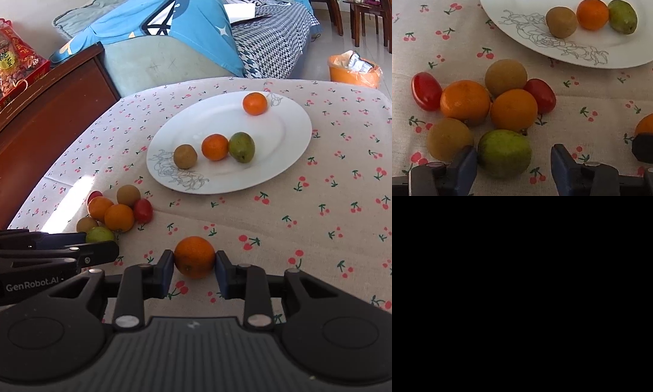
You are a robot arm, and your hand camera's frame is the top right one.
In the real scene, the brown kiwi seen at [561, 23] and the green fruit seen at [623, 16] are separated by 6 centimetres, point to point.
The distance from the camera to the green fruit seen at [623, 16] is 25 centimetres.
